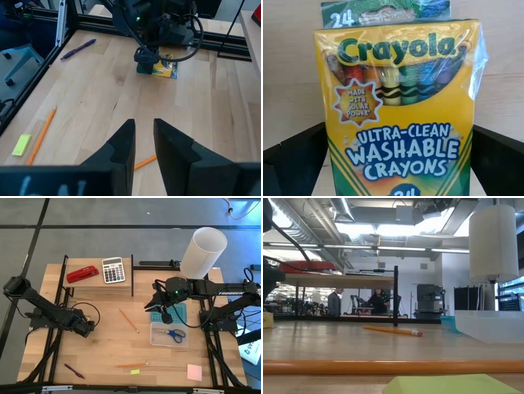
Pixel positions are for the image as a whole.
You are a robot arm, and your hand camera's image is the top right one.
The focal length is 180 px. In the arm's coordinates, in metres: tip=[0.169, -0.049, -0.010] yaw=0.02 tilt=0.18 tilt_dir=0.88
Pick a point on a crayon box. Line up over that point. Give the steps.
Crayon box: pixel (400, 103)
Spot straight below the gripper: (390, 130)
Gap right in the picture ≈ -0.003 m
Gap up in the picture ≈ 0.023 m
Picture right, in the arm's axes = (cos(yaw), sin(yaw)) = (cos(0.02), sin(0.02)) = (1.000, 0.020)
Picture up, in the arm's axes = (-sin(yaw), cos(yaw)) = (-0.020, 1.000)
Move = gap right * picture right + gap up * picture up = -0.003 * (1.000, 0.020) + 0.023 * (-0.020, 1.000) = (-0.003, 0.023) m
Goal = tip + move = (0.169, -0.049) + (-0.003, 0.023) = (0.166, -0.026) m
Length of the move = sqrt((-0.003)^2 + 0.023^2) = 0.023 m
Already lined up (within 0.02 m)? 0.023 >= 0.02, so no
